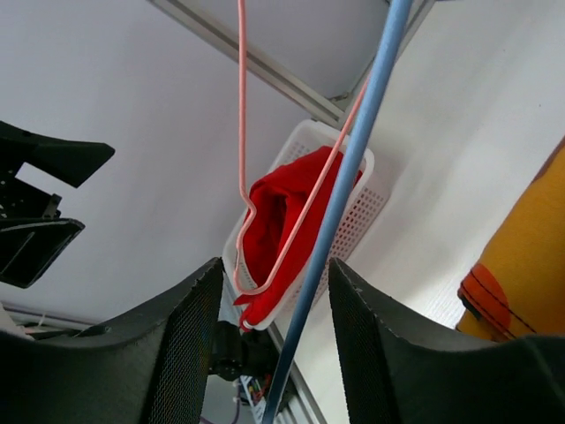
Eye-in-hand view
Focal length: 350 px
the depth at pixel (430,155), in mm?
Somewhere near 554 millimetres.
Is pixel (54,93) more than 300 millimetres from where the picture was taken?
yes
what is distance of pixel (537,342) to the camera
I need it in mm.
Roughly 34 millimetres.
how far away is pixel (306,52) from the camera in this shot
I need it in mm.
Around 749 millimetres.
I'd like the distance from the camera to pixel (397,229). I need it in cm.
About 55.3 centimetres from the camera.
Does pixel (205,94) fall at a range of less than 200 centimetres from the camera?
yes
